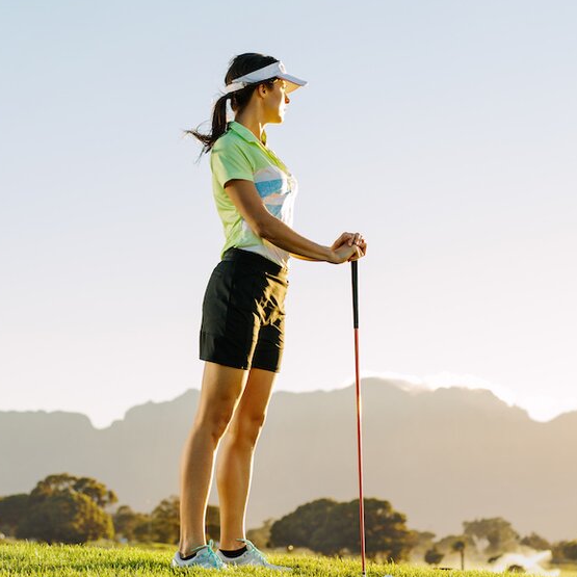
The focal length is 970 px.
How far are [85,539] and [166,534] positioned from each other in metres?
9.51

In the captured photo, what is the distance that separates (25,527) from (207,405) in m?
67.8

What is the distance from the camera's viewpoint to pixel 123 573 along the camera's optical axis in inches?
248

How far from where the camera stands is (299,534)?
244ft

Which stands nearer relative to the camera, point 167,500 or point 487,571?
point 487,571

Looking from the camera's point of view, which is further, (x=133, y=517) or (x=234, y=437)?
(x=133, y=517)

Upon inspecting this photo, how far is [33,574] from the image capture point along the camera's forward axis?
610 cm

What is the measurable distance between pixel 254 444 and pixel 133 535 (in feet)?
219

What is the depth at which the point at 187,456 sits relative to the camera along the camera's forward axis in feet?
21.2

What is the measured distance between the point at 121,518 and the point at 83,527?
14.8m

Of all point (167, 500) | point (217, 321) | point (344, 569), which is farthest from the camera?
point (167, 500)

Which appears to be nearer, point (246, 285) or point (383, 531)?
point (246, 285)

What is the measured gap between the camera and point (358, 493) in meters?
7.55

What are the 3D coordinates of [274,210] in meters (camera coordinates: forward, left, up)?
(6.69, 0.10, 0.54)

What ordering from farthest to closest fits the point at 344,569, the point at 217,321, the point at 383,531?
the point at 383,531 > the point at 344,569 > the point at 217,321

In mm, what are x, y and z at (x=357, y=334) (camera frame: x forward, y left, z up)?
(7443, -514, -344)

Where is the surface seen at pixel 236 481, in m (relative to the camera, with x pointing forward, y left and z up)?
(6.92, 0.37, -1.36)

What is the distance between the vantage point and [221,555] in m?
7.07

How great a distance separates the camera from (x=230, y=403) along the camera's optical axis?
253 inches

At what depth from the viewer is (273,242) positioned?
6.48 metres

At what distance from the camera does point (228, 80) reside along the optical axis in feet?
23.1

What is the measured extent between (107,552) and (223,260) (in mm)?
2871

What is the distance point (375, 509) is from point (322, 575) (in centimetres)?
6595
